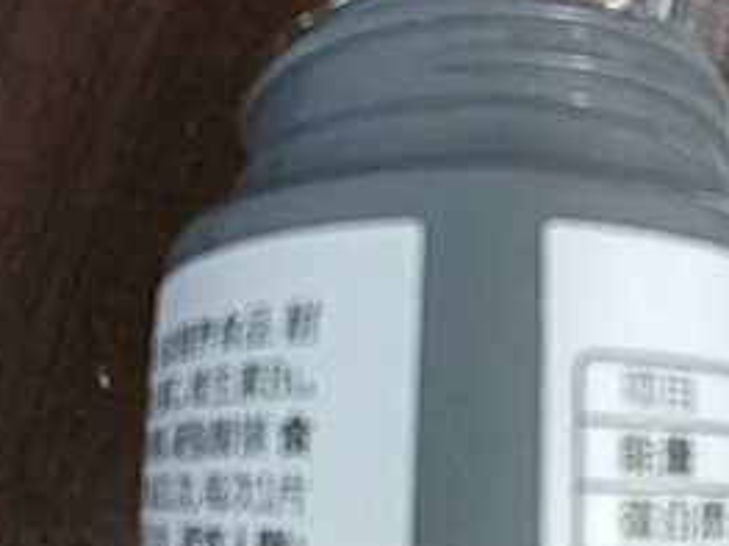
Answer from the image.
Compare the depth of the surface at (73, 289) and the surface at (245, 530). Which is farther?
The surface at (73, 289), I'd say.
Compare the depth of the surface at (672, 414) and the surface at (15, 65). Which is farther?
The surface at (15, 65), I'd say.
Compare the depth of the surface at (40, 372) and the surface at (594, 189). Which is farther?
The surface at (40, 372), I'd say.
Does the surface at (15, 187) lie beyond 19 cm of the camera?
No
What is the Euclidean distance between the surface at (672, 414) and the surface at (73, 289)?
It's about 11.8 cm.
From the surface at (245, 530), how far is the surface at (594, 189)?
roughly 2.9 cm
